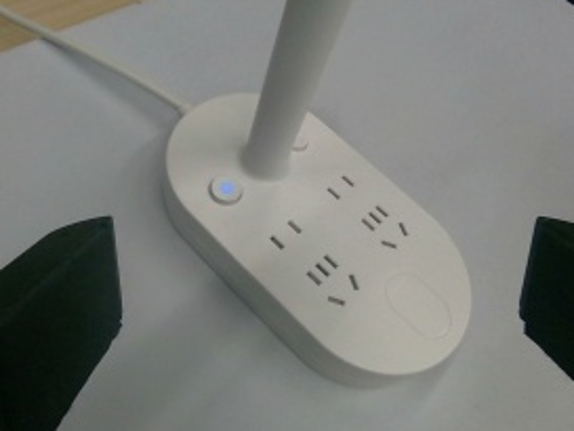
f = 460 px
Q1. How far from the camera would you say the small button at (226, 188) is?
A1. around 22.3cm

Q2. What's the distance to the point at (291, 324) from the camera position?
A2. around 20.7cm

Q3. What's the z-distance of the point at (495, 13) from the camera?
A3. around 43.3cm

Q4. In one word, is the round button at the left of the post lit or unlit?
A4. Lit

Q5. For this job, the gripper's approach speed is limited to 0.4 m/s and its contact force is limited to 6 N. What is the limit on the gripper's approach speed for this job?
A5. 0.4 m/s

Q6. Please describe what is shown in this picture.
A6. A white, oval-shaped device with power sockets, round buttons, an upright post and a cord rests on a pale surface, with two dark gripper fingers at the sides of the view.

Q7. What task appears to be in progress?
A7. The open gripper appears to be approaching the device, possibly to operate it.

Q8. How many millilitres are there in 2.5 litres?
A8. 2,500 millilitres

